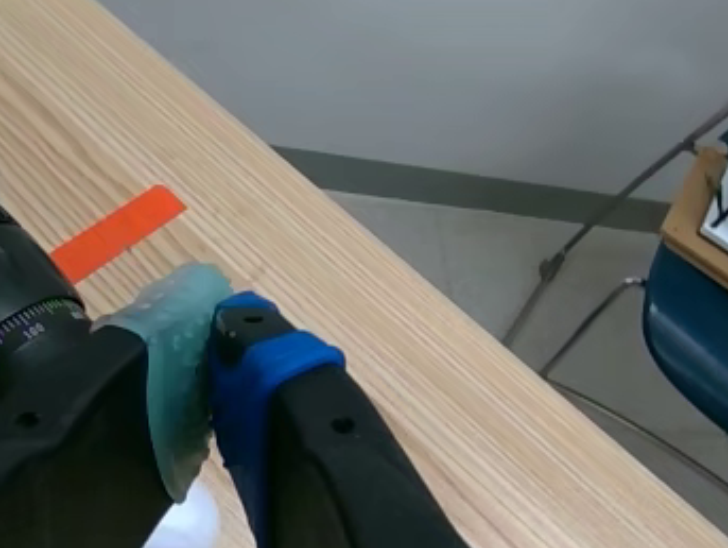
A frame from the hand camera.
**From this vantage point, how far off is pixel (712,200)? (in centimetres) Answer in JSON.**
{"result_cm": 102.2}

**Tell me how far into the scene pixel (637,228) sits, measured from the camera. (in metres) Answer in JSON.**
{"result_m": 1.658}

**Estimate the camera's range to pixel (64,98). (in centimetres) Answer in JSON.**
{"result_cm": 42.1}

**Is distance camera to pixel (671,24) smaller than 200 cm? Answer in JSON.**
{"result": true}

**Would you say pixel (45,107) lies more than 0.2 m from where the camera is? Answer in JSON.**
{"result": true}

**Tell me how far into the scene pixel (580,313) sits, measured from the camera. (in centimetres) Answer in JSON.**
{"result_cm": 149.1}

